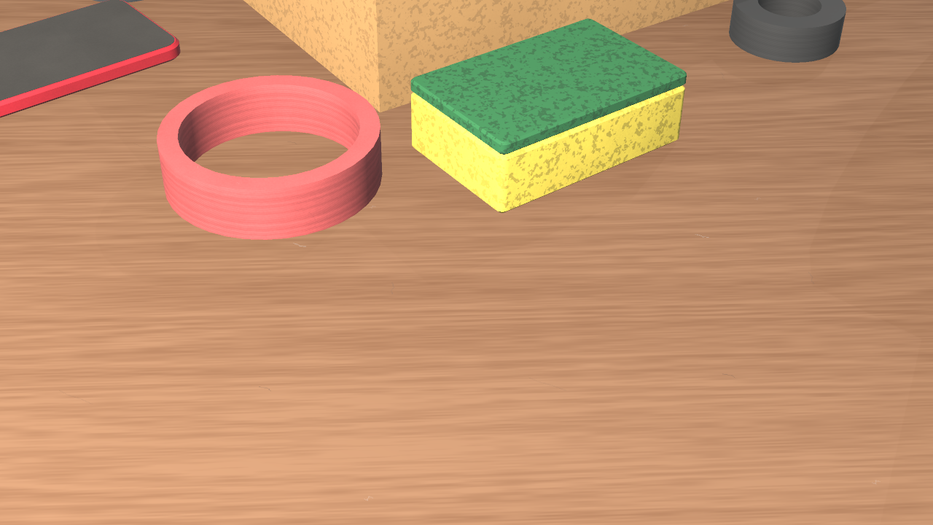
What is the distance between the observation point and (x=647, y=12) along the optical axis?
663 millimetres

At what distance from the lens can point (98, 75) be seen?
23.96 inches

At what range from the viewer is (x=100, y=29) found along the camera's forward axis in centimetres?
64.2

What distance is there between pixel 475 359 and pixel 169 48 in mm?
268

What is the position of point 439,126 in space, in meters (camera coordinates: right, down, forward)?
(-0.012, -0.058, 0.541)

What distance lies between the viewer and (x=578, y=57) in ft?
1.853

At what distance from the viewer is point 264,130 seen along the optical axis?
1.899ft

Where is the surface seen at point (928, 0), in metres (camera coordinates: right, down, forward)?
(0.252, -0.143, 0.697)

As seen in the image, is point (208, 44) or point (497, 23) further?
point (208, 44)

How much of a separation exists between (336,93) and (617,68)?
0.124 meters

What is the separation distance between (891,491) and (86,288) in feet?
0.980

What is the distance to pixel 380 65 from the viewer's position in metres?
0.580

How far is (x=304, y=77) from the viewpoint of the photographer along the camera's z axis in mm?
571

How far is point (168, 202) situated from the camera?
0.533 m

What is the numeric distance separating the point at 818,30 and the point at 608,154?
0.505 ft

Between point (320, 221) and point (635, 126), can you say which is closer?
point (320, 221)

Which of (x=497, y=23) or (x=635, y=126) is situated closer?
(x=635, y=126)
